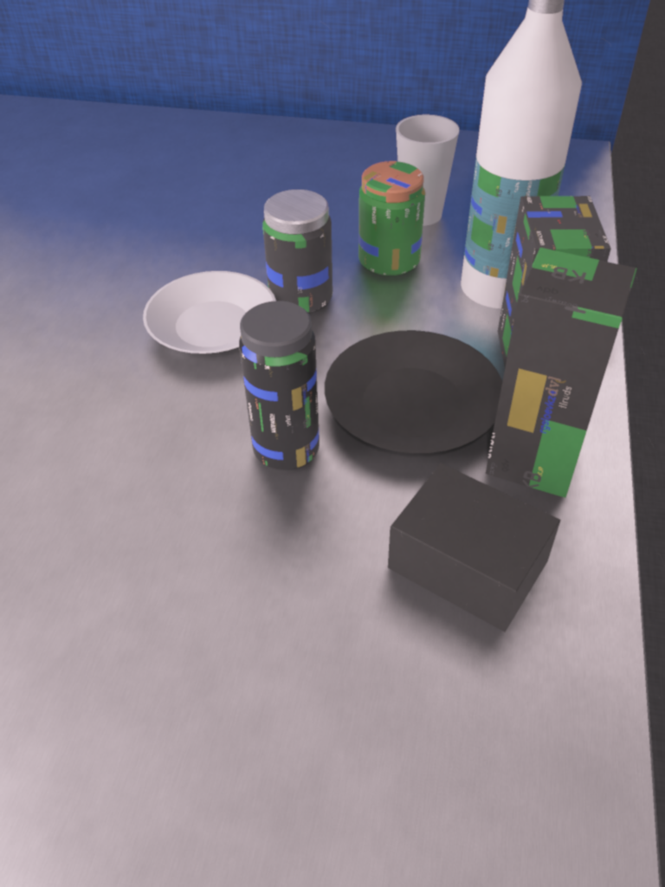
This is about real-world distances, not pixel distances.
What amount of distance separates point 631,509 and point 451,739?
268 mm

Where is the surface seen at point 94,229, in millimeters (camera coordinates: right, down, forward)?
(-301, -271, 1012)

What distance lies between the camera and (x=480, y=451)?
0.743m

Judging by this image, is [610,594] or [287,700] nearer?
[287,700]

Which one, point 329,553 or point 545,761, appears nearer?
point 545,761

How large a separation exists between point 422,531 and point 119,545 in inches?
10.16

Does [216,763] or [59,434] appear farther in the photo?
[59,434]

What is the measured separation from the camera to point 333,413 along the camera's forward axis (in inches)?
29.42

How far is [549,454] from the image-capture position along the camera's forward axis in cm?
67.5

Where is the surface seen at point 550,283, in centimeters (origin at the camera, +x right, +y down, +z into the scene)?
(16.0, -11.7, 58.6)

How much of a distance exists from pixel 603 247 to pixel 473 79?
1.950 feet

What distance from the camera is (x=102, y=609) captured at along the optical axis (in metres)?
0.634

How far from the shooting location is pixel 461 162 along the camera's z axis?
3.659 feet

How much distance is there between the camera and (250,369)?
64.6cm

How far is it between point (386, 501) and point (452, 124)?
0.506 metres

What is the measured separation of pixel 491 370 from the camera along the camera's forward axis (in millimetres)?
786

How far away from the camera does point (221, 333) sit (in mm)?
861
